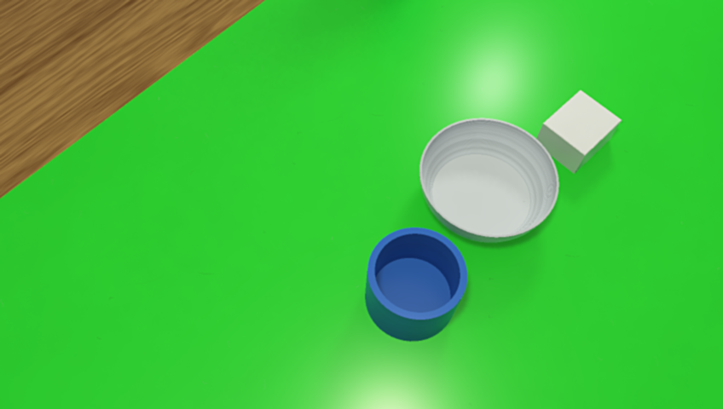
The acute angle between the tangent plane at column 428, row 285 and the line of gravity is 90 degrees.
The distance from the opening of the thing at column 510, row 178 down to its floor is 3 centimeters.
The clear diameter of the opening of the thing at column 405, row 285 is 6 centimeters.
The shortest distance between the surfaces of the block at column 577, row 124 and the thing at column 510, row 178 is 2 centimeters.
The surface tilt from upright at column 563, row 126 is 90 degrees.
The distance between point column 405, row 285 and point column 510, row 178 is 13 centimeters.
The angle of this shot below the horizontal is 61 degrees.
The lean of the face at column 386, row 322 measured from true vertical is 1 degree.
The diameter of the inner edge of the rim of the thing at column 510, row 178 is 10 centimeters.
